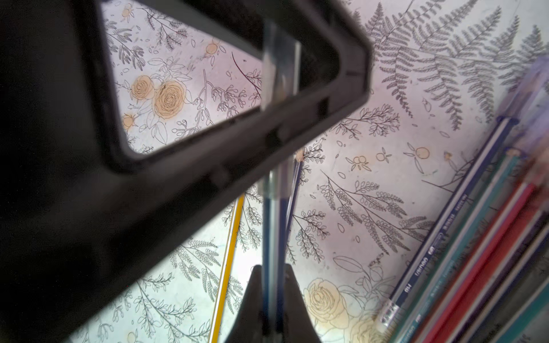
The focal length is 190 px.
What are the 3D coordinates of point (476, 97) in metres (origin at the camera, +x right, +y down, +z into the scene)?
(0.147, -0.047, 0.137)

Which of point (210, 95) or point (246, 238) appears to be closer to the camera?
point (246, 238)

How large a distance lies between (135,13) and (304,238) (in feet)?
1.01

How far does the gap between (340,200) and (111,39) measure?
31.5 cm

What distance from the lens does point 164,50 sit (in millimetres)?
213

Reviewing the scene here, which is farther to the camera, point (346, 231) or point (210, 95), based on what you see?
point (210, 95)

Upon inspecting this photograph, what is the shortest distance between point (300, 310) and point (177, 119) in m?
0.19

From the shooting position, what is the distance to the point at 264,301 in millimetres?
68

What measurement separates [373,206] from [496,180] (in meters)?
0.07

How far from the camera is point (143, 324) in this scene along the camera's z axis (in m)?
0.17

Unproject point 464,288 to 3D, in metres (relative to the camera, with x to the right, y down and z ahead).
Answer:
(0.120, 0.069, 0.119)

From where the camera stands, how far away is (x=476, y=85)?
0.14 meters

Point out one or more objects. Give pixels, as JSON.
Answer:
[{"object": "blue pencil", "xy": [270, 231]}, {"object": "clear cover", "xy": [281, 59]}]

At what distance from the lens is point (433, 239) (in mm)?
128

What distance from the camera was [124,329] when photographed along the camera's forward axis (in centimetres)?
17.5

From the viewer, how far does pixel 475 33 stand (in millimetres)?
144

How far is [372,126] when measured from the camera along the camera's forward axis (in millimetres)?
151
